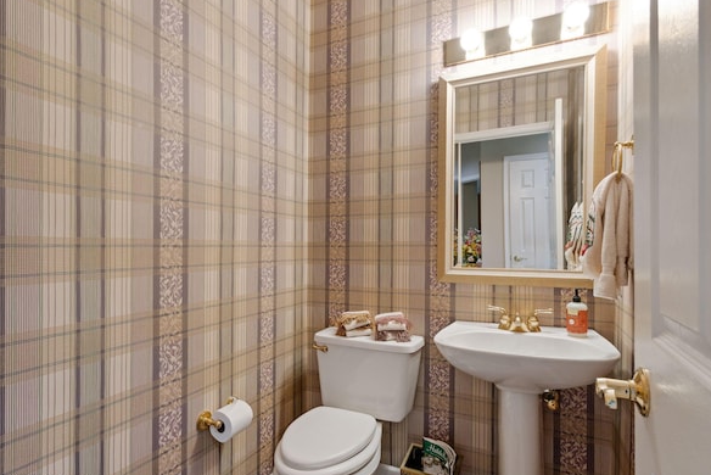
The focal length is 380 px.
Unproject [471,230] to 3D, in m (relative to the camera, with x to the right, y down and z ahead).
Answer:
(0.53, -0.03, 1.74)

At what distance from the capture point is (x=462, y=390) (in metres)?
1.72

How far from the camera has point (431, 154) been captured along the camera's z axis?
181 centimetres

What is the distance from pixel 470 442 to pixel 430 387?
29cm

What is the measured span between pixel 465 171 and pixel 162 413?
60.2 inches

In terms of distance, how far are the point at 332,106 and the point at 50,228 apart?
1437 mm

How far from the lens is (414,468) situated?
1.71 metres

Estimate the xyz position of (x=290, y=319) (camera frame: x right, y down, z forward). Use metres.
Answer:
(-0.33, 0.42, 1.90)

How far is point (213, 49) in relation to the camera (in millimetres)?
1457

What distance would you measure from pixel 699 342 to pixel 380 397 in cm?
143

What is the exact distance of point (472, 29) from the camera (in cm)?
174

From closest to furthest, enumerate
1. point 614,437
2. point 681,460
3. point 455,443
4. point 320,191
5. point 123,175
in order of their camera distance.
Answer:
point 681,460 < point 123,175 < point 614,437 < point 455,443 < point 320,191

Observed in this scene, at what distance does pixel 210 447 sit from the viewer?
140cm

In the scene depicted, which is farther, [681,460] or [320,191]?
[320,191]

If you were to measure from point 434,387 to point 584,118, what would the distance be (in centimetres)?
133

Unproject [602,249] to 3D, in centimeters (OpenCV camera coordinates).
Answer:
(78, 4, 122)

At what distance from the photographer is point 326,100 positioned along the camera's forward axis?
2043 millimetres

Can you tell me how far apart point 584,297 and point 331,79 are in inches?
62.6

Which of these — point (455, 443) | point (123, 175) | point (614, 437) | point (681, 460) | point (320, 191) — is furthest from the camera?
point (320, 191)

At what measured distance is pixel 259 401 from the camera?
167cm

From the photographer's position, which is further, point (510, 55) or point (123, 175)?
point (510, 55)

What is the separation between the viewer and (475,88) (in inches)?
68.9

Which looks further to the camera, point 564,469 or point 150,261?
point 564,469
